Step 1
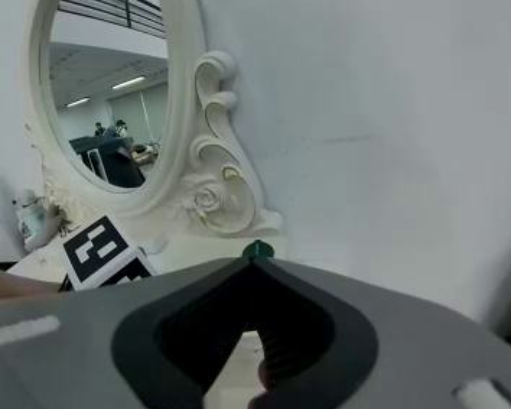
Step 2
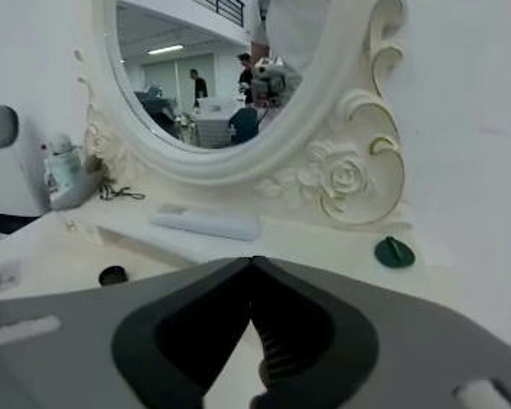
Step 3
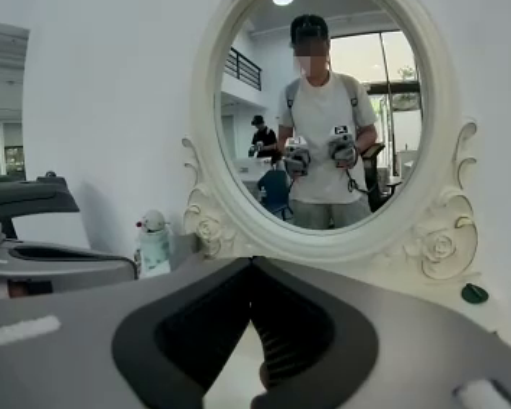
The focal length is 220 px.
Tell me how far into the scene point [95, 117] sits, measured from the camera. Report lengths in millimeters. 662
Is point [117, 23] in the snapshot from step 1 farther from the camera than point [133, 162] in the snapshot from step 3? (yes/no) yes
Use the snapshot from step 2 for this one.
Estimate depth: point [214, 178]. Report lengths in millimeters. 356
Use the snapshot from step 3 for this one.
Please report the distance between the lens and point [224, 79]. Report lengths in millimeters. 459
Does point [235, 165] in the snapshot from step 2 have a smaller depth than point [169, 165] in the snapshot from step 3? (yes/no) yes
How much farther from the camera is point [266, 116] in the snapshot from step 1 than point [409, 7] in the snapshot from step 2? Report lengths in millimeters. 166
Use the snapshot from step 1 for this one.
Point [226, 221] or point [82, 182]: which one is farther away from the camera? point [82, 182]
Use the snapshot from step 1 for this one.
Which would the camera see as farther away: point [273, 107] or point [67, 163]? point [67, 163]
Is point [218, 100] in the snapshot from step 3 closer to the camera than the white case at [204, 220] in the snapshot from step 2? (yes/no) no
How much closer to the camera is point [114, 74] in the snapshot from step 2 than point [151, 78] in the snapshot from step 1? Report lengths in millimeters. 3843
